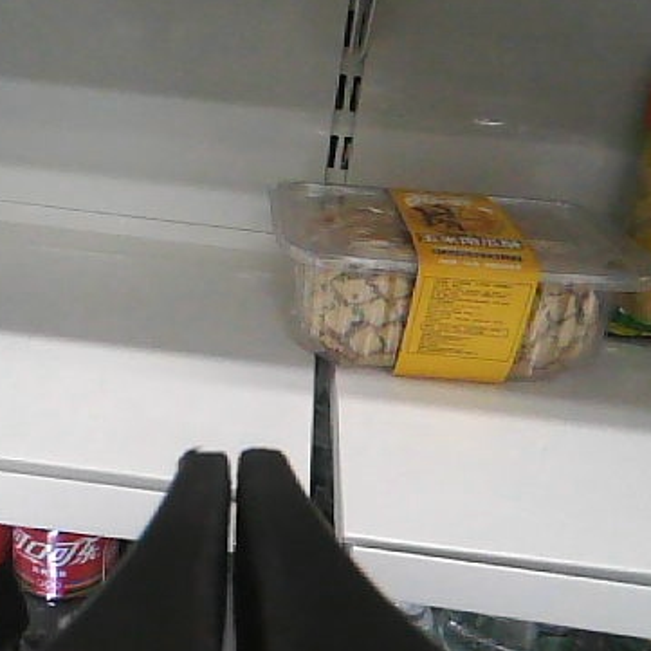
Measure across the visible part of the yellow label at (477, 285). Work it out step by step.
True size ≈ 7.1 cm
Opposite edges: (415, 285), (536, 285)
Apparent size = 536 − 415 = 121 px
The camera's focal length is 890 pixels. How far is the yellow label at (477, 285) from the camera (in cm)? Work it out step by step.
Distance from the camera = focal length × true size / apparent size = 890 × 7.1 / 121 = 52.2 cm
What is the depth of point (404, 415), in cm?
54.1
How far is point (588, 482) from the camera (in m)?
0.498
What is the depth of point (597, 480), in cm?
50.1
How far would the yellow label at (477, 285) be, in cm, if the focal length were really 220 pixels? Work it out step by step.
Distance from the camera = focal length × true size / apparent size = 220 × 7.1 / 121 = 12.9 cm
